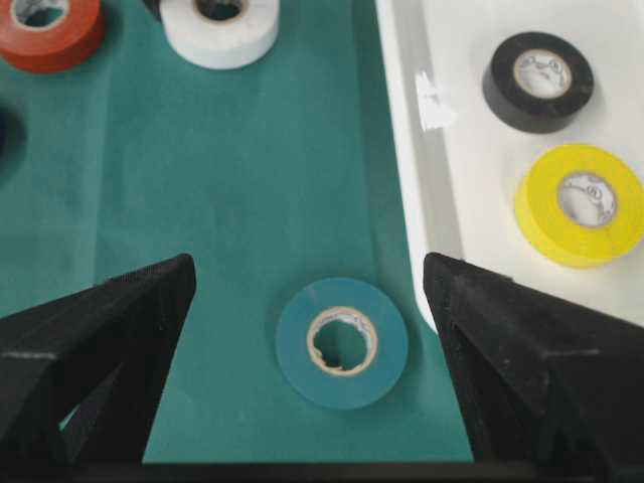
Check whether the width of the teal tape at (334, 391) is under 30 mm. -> no
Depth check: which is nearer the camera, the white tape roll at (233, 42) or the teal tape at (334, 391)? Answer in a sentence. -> The teal tape is nearer.
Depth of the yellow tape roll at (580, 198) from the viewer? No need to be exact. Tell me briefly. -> Maybe 398 mm.
